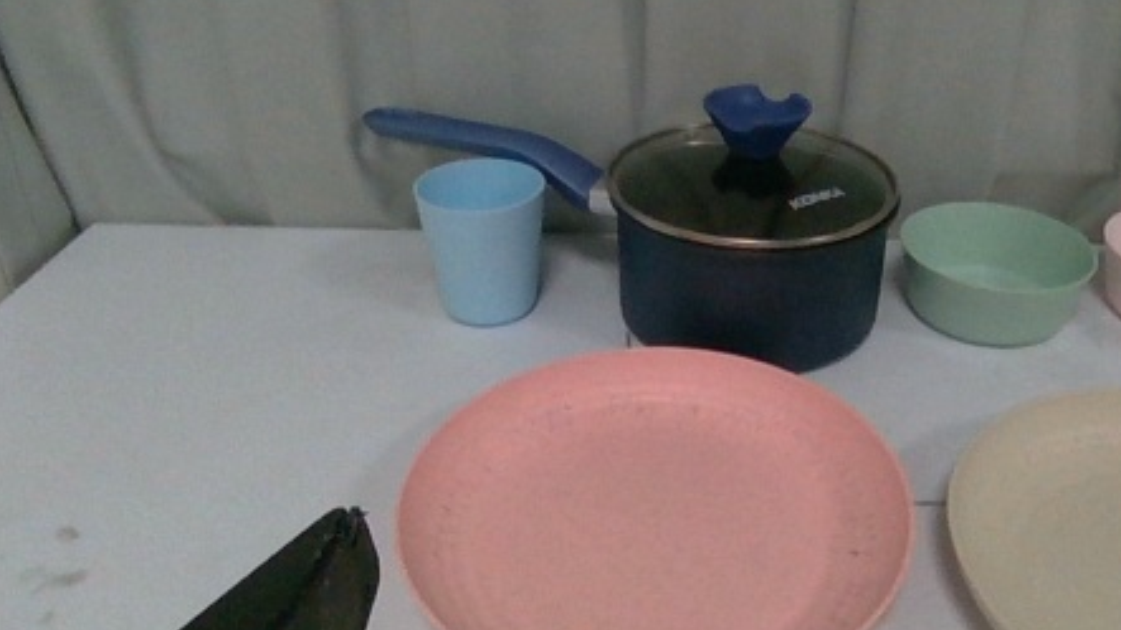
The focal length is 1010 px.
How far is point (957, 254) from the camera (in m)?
0.676
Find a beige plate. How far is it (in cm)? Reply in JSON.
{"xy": [1104, 557], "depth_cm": 44.4}
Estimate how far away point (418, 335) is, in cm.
61.0
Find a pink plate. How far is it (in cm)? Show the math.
Location: (654, 527)
Edge pixels: (398, 533), (912, 533)
Apparent size = 912 - 398 = 514 px
Real size ≈ 22.0 cm
Distance from the camera = focal length × real size / apparent size = 1010 × 22.0 / 514 = 43.2 cm
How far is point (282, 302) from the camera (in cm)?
64.0
